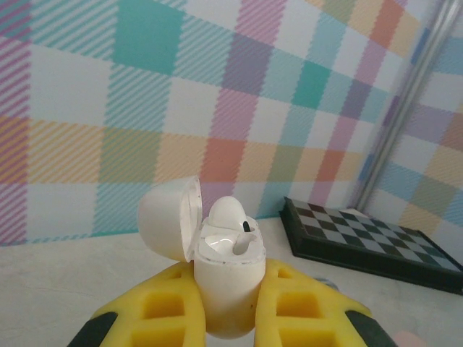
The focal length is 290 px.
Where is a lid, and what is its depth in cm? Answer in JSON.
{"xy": [171, 207], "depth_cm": 7.2}
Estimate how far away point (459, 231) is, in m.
0.712
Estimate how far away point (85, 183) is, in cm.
41.4
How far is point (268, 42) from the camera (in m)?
0.493
